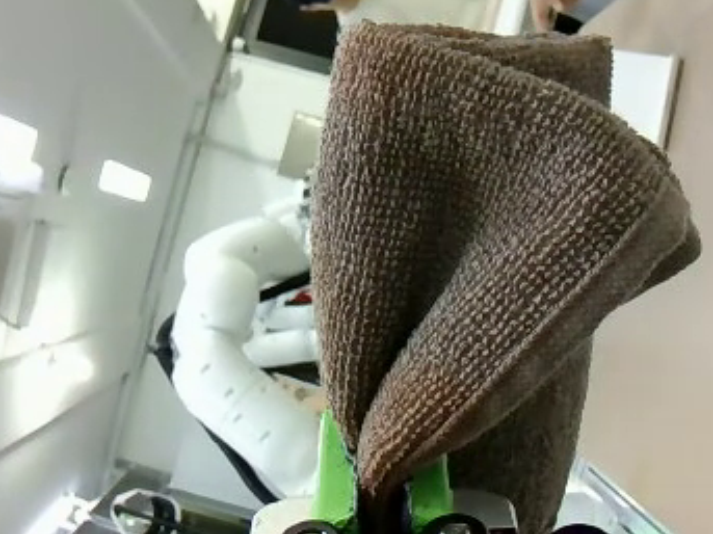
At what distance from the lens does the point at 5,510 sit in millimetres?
3929

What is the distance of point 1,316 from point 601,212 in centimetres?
372.5

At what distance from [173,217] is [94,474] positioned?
2.18 meters

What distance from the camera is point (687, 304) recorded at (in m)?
0.63

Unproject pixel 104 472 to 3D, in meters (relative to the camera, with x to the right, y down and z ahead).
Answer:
(-2.063, 1.713, 5.907)

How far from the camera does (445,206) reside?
12.6 centimetres

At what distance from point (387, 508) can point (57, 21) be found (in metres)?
3.47

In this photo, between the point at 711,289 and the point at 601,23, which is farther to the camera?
the point at 601,23

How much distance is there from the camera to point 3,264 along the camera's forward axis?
3302 mm

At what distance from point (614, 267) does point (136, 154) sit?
4922 millimetres

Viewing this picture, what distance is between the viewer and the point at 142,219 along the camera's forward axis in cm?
524.8

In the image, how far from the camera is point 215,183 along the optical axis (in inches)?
242.05

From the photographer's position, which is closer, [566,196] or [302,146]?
[566,196]

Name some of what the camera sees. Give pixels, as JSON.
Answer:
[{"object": "cloth", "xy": [479, 231]}]

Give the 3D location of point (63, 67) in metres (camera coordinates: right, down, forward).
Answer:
(-1.394, -0.934, 3.348)

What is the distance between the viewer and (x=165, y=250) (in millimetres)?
6036

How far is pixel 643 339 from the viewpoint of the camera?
2.282 ft

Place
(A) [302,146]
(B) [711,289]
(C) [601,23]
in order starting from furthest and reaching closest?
(A) [302,146], (C) [601,23], (B) [711,289]
